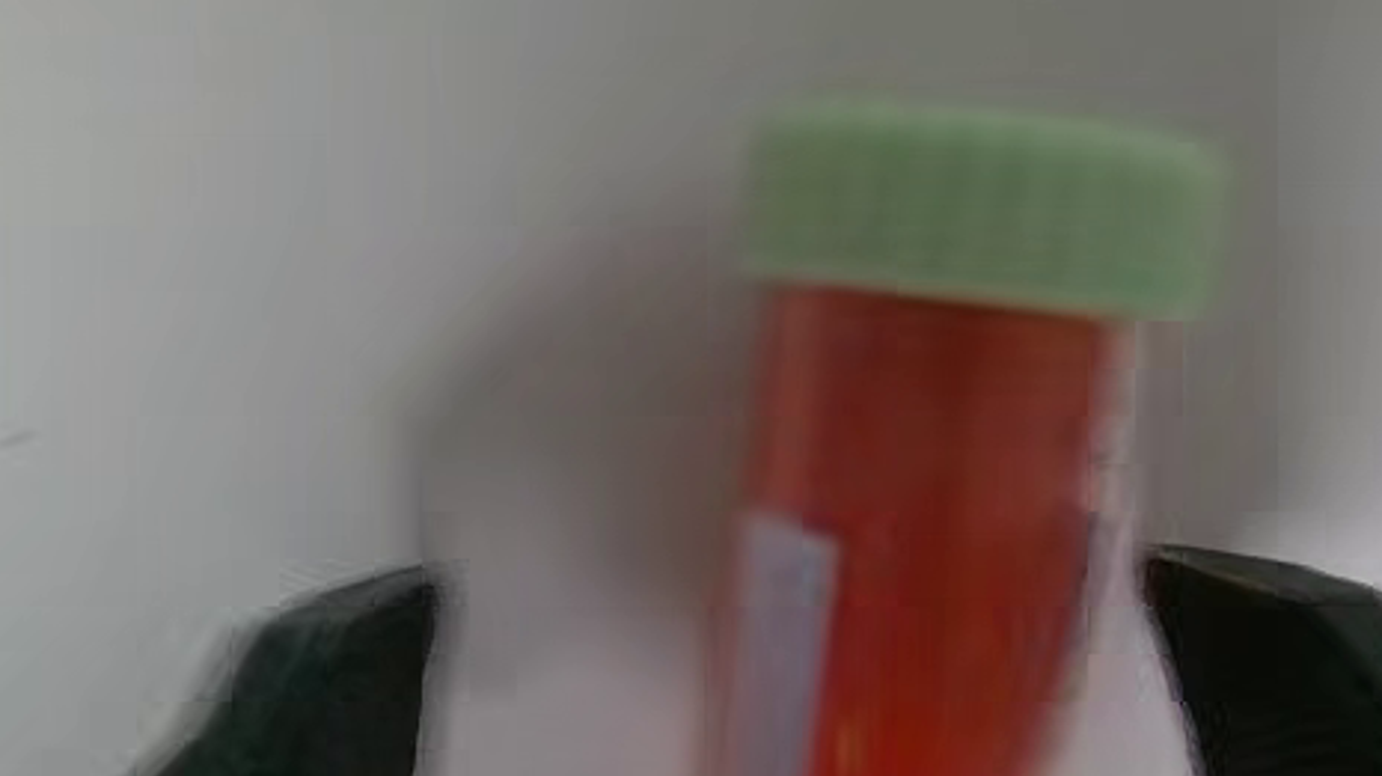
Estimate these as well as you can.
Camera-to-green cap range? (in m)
That's 0.076 m.

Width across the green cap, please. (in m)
0.012 m

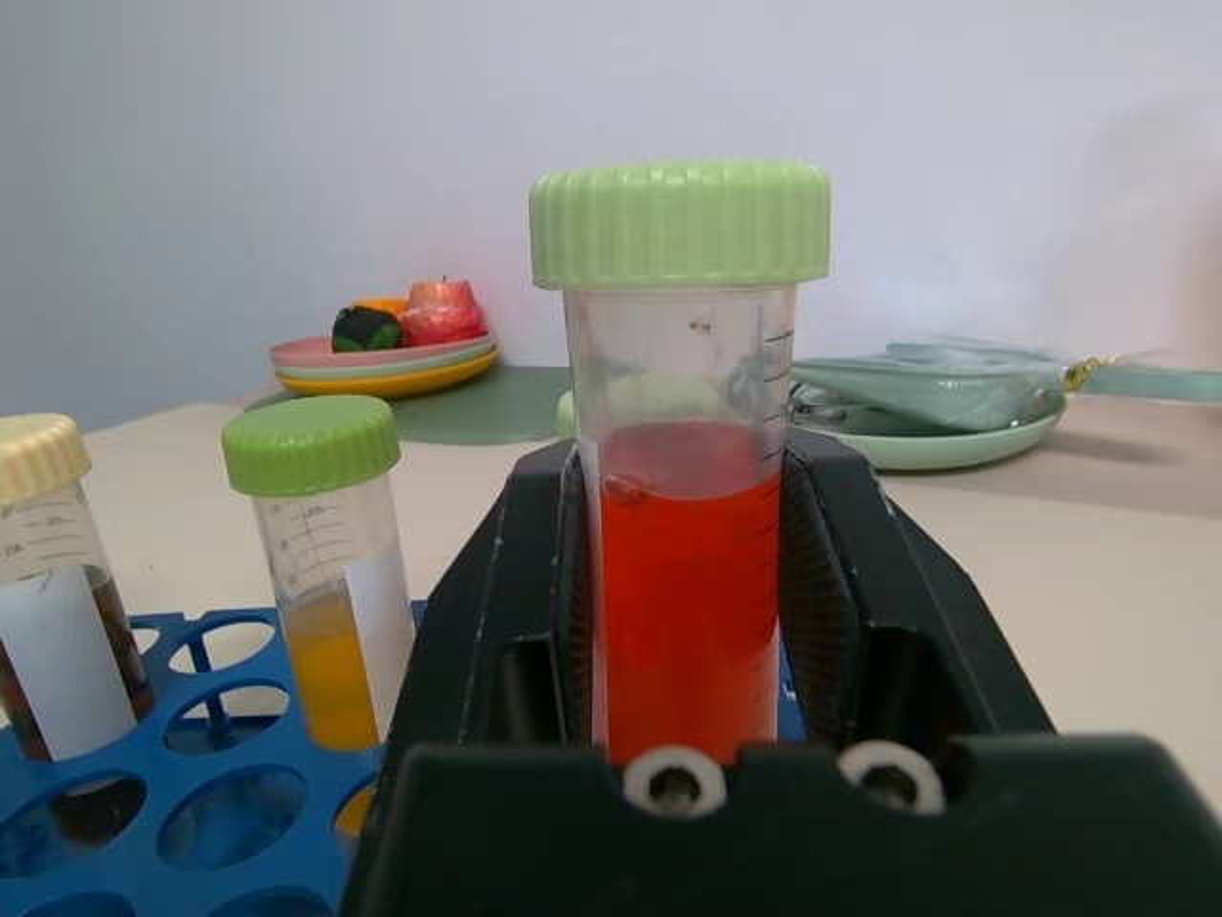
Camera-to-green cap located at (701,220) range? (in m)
That's 0.068 m.

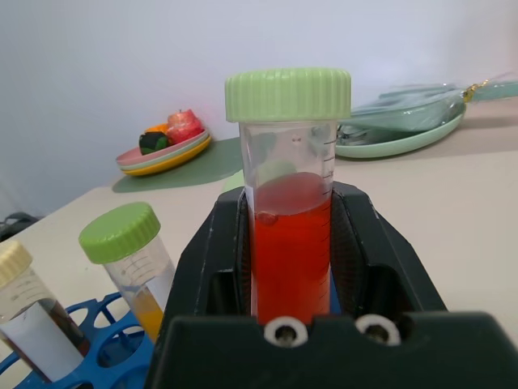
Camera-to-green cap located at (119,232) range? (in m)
That's 0.132 m.

